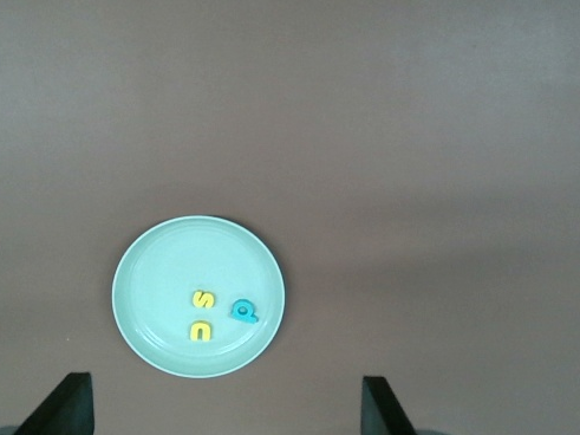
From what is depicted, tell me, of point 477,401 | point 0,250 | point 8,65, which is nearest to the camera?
point 8,65

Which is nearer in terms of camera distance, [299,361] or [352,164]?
[352,164]

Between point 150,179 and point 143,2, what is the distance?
188 mm

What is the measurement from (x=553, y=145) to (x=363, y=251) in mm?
256

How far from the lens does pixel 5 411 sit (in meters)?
0.549

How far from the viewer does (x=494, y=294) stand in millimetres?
585

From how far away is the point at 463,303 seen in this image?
583 mm

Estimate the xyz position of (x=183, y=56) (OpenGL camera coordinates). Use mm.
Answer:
(-116, 176, -491)

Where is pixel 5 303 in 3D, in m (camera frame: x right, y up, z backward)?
(-0.340, -0.102, -0.522)

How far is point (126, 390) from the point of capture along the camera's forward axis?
1.839ft

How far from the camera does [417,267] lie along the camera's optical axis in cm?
56.8

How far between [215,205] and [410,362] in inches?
12.54

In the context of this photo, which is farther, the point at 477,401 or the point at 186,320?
the point at 477,401

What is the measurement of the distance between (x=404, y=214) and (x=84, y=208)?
0.374 metres

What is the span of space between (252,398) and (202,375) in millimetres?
81

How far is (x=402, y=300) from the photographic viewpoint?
57.4 centimetres

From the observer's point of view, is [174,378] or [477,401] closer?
[174,378]

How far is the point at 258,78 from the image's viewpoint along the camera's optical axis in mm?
504

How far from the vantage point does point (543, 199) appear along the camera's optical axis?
0.568 meters

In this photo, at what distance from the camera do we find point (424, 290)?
1.884 feet

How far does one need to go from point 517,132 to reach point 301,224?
0.274m

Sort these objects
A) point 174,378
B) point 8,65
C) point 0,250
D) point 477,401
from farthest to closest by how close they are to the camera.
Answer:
point 477,401
point 174,378
point 0,250
point 8,65

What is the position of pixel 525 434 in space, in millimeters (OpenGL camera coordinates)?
(316, -293, -631)
